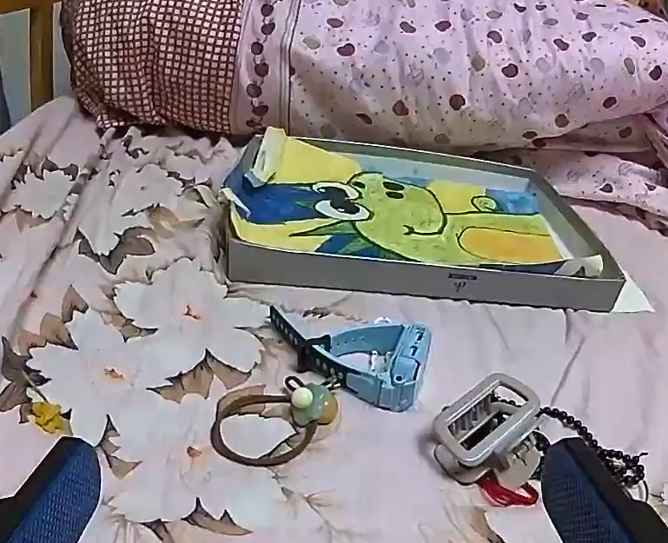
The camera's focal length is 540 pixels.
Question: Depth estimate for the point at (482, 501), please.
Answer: 256 millimetres

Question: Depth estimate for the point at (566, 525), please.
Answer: 93 millimetres

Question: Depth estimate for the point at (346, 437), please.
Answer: 281 millimetres

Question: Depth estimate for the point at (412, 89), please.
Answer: 570 millimetres

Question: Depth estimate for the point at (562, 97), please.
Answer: 559 millimetres

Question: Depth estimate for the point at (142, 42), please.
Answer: 557 millimetres

